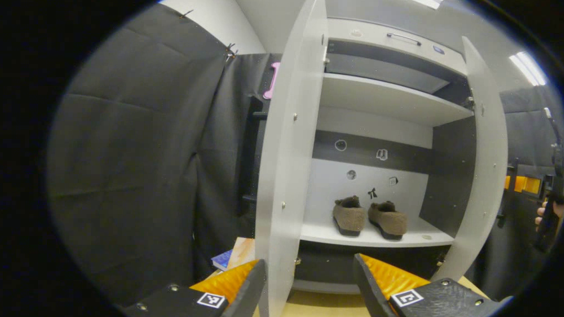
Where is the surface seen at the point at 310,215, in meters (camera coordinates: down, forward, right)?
(0.222, 0.573, 0.097)

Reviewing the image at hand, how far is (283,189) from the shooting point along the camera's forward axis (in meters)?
0.171

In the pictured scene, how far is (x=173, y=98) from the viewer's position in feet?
2.425

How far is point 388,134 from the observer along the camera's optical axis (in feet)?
2.002

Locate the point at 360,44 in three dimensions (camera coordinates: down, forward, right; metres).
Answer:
(-0.393, 0.378, 0.213)

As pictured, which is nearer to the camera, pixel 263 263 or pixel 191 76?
pixel 263 263

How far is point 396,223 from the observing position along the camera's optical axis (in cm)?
35.1

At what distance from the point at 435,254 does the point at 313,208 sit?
1.704 ft

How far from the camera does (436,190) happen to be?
18.48 inches

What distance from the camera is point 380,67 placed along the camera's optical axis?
0.488 m

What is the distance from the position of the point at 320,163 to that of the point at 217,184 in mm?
609

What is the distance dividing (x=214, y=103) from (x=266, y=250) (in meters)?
1.082

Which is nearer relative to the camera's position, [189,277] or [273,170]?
[273,170]

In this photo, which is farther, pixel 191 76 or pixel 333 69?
pixel 191 76

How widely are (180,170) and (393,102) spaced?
1.017 m

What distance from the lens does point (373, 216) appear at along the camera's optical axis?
48.1cm

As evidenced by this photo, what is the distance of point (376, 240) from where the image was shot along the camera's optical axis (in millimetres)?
369

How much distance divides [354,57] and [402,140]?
0.417m

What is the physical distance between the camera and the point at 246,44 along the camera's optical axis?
5.633 feet

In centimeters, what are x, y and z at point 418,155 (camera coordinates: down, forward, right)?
(-2.9, 56.9, 55.4)

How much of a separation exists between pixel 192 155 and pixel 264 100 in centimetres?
56.1

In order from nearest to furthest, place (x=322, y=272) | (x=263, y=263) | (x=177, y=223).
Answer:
(x=263, y=263), (x=322, y=272), (x=177, y=223)

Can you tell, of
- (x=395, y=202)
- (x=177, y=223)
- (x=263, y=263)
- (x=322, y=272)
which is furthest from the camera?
(x=177, y=223)
